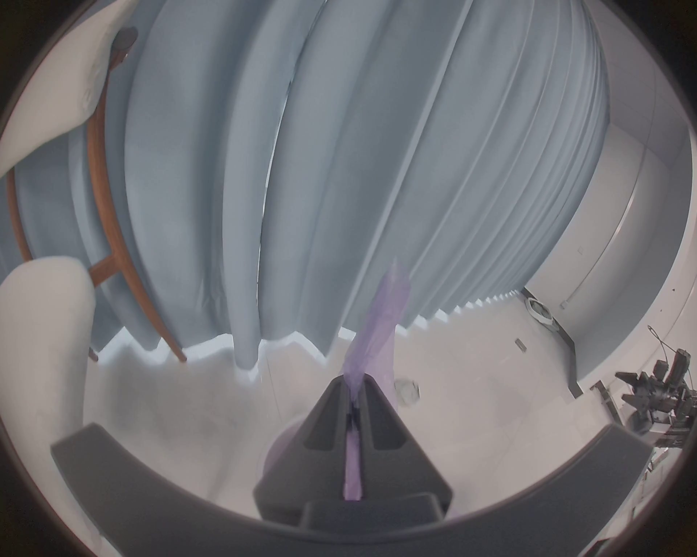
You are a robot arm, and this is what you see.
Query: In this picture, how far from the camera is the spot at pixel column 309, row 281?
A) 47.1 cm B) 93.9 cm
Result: A)
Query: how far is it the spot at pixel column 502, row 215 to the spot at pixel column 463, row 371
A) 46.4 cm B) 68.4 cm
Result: B)
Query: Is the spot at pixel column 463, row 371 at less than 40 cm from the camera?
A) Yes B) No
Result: B)
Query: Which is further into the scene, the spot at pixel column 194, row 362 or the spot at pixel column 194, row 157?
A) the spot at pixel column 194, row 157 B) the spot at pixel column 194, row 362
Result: B)
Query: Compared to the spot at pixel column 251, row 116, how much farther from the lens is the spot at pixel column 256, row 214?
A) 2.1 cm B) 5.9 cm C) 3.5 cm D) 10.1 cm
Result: D)
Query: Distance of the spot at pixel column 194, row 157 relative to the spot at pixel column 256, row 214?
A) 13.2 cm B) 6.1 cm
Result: A)
